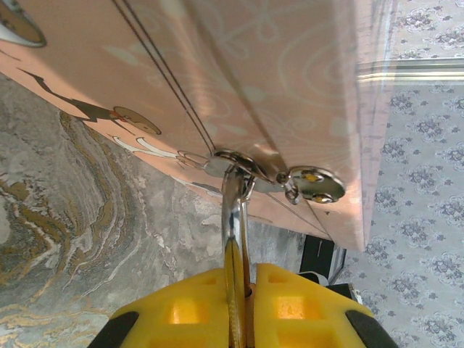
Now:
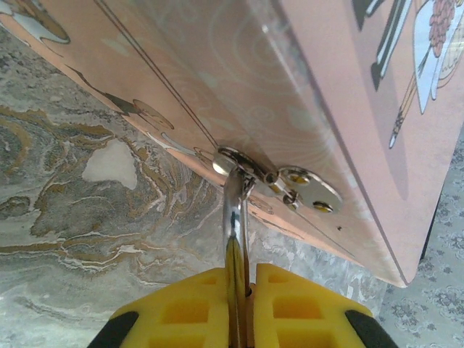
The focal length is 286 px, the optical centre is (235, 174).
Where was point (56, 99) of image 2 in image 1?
out of view
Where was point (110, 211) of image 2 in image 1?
out of view
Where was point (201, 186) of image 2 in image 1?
[112, 226]
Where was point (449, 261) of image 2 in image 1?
[363, 267]
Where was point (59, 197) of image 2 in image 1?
out of view
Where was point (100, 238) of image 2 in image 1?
out of view
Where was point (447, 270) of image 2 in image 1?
[362, 275]
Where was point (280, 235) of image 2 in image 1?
hidden
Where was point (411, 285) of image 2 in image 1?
hidden
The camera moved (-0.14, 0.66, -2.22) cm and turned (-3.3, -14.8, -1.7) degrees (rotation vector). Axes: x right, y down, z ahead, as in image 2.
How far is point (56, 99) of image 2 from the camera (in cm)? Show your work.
Same point in image 1: out of view, so can't triangulate
Depth ≈ 9.0 cm
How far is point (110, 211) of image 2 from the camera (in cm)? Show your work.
Same point in image 1: out of view, so can't triangulate
Depth ≈ 11.1 cm
